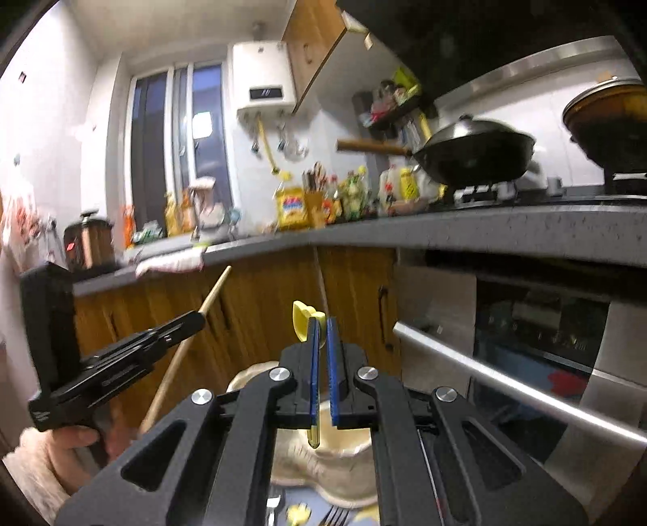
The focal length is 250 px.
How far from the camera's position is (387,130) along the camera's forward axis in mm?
1131

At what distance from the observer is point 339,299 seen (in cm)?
79.6

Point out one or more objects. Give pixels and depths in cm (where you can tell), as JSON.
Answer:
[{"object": "yellow-handled utensil", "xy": [302, 320]}, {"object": "chopstick", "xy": [214, 289]}, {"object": "blue cloth", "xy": [320, 502]}, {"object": "steel handle", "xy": [506, 380], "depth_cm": 19.9}, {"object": "yellow utensil", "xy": [299, 514]}]

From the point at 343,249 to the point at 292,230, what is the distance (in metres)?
0.64

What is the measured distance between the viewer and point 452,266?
347 millimetres

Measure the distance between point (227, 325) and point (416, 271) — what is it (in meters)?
0.68

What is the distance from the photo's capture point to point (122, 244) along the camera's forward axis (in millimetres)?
1115

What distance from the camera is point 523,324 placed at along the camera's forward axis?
0.22 meters

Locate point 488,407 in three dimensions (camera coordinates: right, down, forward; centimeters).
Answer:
(27.8, 23.5, 29.2)

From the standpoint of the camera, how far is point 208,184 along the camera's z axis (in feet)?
3.40

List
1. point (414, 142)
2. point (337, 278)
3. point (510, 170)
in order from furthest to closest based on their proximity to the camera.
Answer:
1. point (414, 142)
2. point (337, 278)
3. point (510, 170)

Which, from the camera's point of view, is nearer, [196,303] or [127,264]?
[196,303]

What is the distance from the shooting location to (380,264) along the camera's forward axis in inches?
20.25

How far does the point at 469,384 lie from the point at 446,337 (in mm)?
92

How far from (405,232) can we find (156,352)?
0.35 m

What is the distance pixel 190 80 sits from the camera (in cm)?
122.4

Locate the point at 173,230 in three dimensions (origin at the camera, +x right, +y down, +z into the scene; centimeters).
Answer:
(-82.7, -19.6, 121.4)

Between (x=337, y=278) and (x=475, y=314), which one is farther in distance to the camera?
(x=337, y=278)
